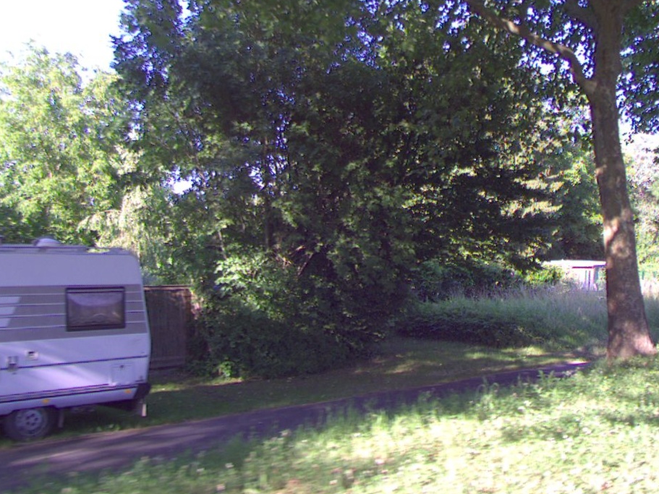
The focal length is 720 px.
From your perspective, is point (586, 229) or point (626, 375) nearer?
point (626, 375)

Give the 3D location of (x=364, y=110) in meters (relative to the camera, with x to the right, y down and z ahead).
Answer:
(0.85, -3.14, 17.21)

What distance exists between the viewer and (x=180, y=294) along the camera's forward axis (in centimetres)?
1712

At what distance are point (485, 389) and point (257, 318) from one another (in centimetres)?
570

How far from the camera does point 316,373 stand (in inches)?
654

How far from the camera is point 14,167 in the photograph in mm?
49194

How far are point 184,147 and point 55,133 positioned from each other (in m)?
37.0

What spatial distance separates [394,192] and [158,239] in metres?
5.70

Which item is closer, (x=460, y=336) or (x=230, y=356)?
(x=230, y=356)

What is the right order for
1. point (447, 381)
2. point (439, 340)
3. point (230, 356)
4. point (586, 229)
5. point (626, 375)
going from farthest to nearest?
point (586, 229) > point (439, 340) > point (230, 356) > point (447, 381) > point (626, 375)

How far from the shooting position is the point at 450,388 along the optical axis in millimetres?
14076

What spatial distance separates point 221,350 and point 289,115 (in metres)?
6.08

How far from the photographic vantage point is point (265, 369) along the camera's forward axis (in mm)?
16500

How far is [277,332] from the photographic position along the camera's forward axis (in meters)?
17.1

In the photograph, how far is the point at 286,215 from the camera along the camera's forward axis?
1596 cm

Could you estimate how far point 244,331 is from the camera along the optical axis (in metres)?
16.3

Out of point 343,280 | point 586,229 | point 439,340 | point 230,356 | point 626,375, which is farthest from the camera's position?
point 586,229

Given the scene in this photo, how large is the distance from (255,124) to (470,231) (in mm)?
6577

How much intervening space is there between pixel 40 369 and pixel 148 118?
7.56 metres

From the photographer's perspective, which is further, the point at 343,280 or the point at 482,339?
the point at 482,339

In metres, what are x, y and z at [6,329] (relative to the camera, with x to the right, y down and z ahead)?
(-4.48, 1.10, 9.96)

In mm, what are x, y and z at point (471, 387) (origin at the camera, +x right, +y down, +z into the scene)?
(2807, 2677, 14175)

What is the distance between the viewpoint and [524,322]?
21859 mm
